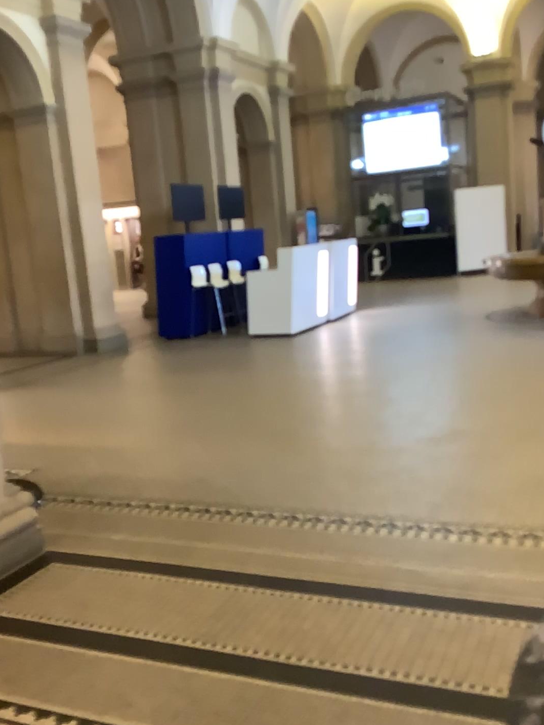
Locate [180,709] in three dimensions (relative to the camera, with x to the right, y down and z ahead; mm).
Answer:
(-276, 1043, 2438)

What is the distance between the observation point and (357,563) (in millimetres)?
3451

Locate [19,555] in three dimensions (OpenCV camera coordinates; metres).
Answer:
(-1.12, 0.86, 3.59)

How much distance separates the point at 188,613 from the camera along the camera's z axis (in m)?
3.06

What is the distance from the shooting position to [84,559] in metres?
3.65

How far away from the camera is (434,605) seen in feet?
9.71

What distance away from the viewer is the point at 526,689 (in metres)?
0.49

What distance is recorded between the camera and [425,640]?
107 inches

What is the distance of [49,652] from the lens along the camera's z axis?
2.83 meters

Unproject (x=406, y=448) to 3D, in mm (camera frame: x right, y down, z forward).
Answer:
(813, 516, 4906)

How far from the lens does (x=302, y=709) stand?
7.84ft

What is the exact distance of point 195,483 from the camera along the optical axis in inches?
179
